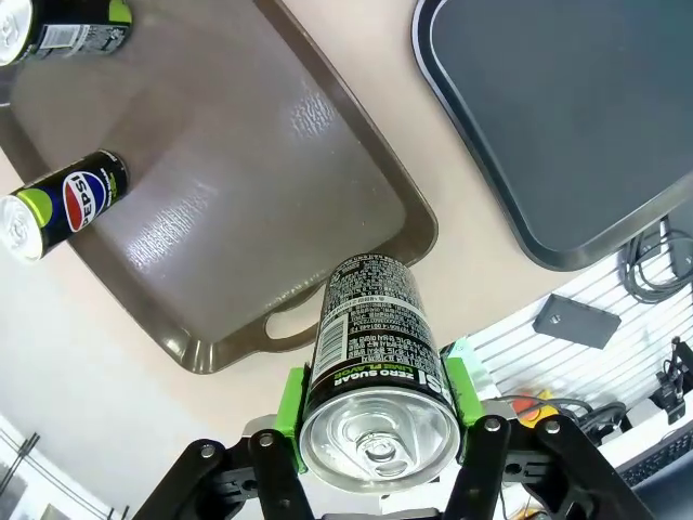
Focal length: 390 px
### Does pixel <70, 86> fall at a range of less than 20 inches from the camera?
yes

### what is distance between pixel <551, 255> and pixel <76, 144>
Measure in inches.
17.0

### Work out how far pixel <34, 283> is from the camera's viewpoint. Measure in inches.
14.5

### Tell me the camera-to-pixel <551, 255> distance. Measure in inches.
12.1

